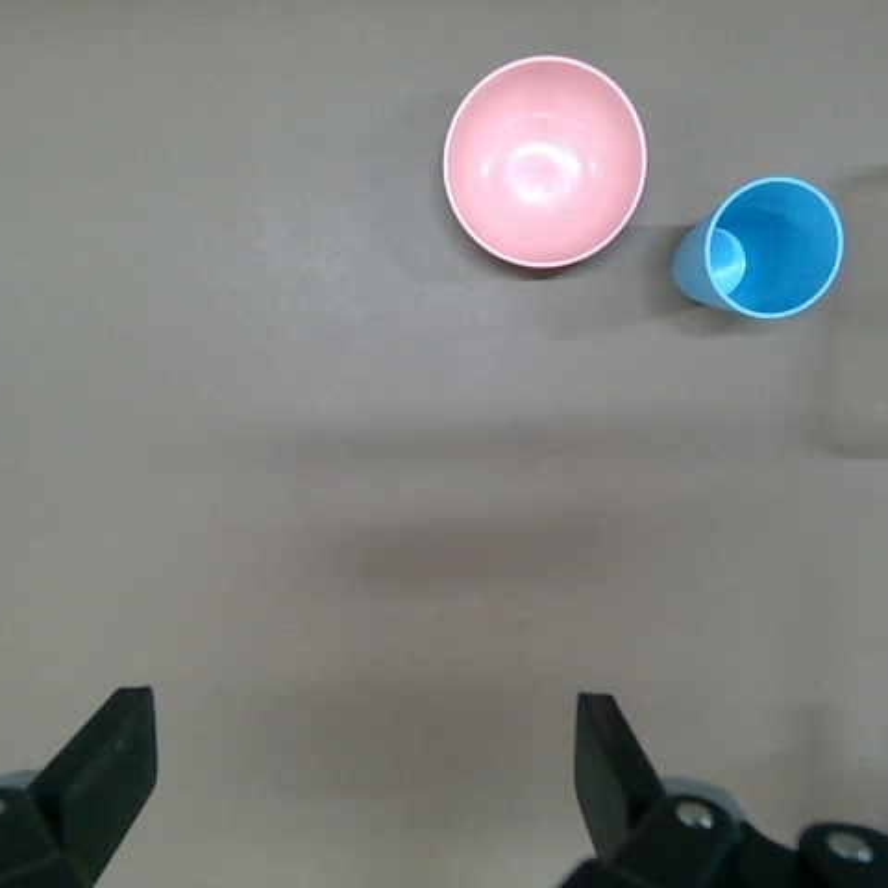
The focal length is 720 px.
Which side should I shove the blue cup from, left or right, so it slides out of the frame across the closer side edge?
Answer: left
Suppose a robot drags the blue cup a little to the left. Relative to the image, is that away from the centre or toward the centre?
Answer: toward the centre
